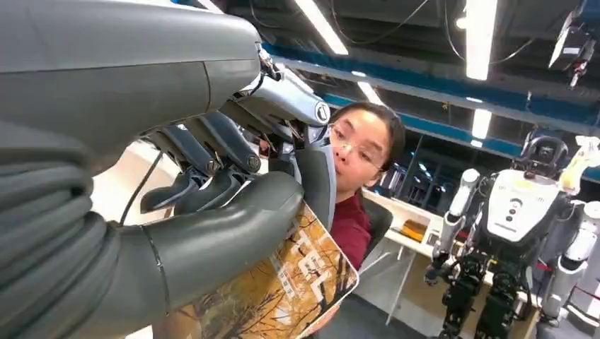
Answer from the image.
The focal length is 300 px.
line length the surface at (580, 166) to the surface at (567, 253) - 0.41 m
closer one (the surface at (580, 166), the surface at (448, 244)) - The surface at (580, 166)
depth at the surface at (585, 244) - 1.33 m
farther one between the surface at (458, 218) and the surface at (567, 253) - The surface at (458, 218)
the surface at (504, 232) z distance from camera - 1.47 m
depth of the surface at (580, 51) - 1.54 m
